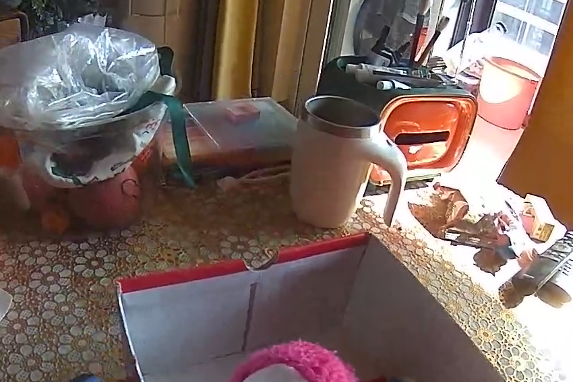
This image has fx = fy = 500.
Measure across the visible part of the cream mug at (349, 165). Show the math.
Physical size ≈ 13.7 cm
Edge pixels: (345, 222), (354, 100)
Size in pixels = √((354 − 345)² + (222 − 100)²) = 122 px
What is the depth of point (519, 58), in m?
2.34
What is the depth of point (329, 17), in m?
1.54
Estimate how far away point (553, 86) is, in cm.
84.6
